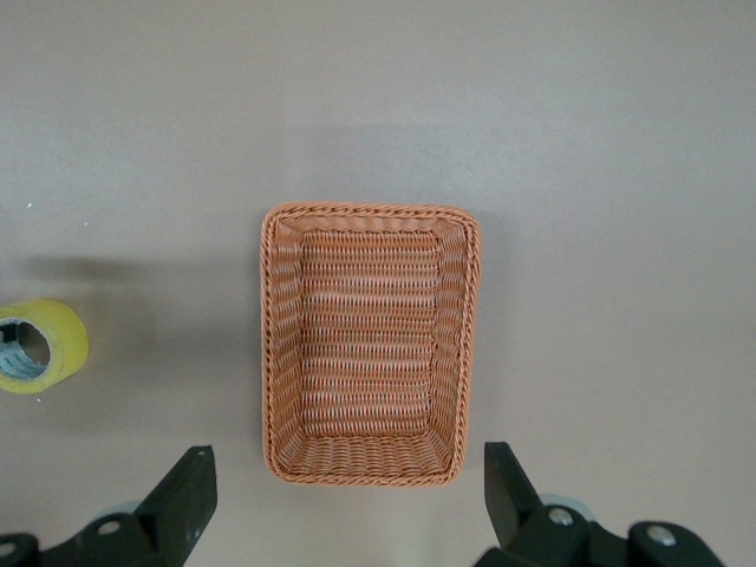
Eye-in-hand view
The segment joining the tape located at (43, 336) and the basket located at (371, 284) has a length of 17.0 in.
